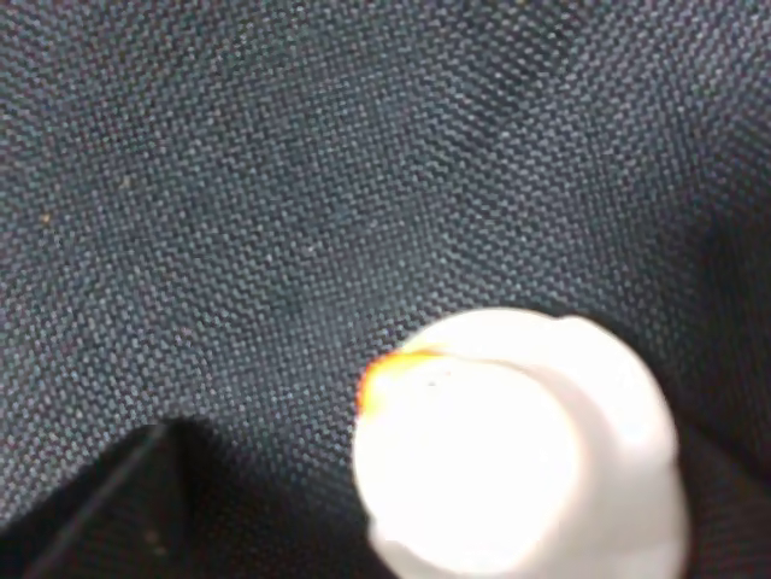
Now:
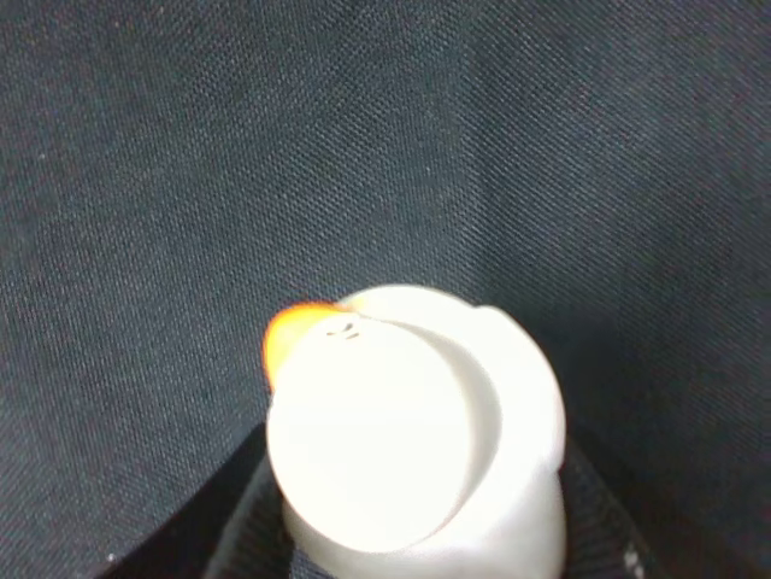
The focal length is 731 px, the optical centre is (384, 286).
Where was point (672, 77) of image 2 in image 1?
out of view
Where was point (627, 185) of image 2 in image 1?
out of view
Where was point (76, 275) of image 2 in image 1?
out of view
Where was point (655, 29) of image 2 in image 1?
out of view
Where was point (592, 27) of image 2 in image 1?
out of view
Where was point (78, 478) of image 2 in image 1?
out of view
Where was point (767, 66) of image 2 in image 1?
out of view
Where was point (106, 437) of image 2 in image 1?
out of view
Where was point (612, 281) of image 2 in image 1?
out of view
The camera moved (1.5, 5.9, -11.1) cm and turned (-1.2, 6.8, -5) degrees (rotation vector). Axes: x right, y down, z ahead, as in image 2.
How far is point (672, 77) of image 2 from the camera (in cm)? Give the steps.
In image 1: out of view, so can't triangulate
Estimated depth ~ 23.8 cm
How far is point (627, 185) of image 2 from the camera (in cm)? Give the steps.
In image 1: out of view, so can't triangulate
Estimated depth ~ 24.1 cm
